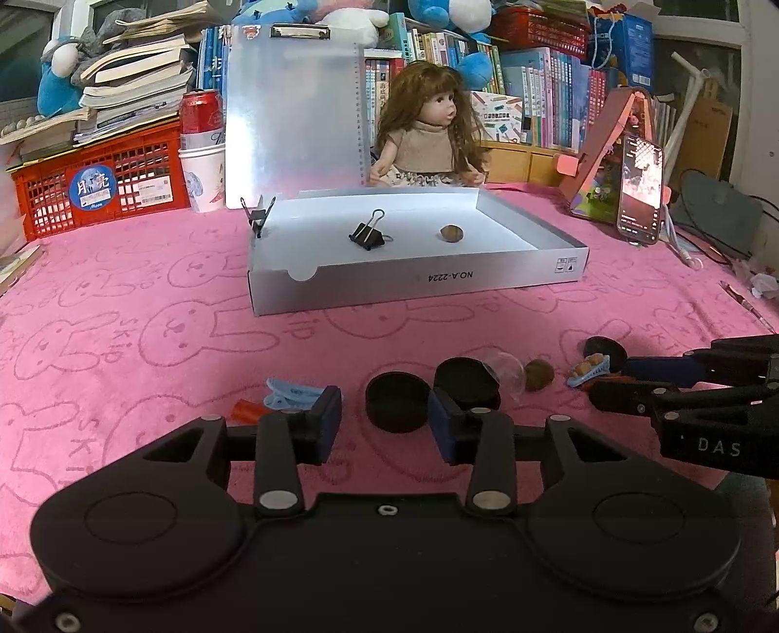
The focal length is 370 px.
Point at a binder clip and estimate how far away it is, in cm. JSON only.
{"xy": [366, 234], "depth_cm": 35.3}
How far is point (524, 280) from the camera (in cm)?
29.7
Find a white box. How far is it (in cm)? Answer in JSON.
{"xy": [414, 287], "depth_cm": 26.8}
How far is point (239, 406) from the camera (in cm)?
16.3
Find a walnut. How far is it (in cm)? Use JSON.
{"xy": [451, 233], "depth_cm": 37.1}
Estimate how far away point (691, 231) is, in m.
0.530
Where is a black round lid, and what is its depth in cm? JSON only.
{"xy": [397, 401], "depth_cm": 16.9}
